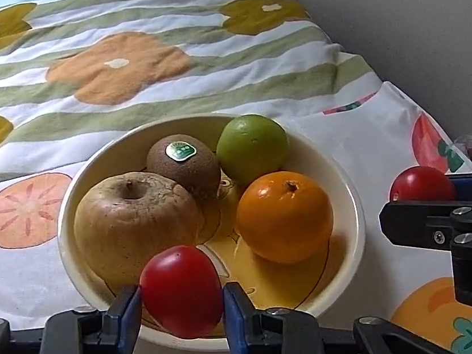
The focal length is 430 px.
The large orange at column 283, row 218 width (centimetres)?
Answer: Around 5.7 centimetres across.
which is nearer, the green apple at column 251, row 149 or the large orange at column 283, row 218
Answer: The large orange, I think.
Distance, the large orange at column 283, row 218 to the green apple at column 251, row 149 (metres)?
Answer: Best guess: 0.069 metres.
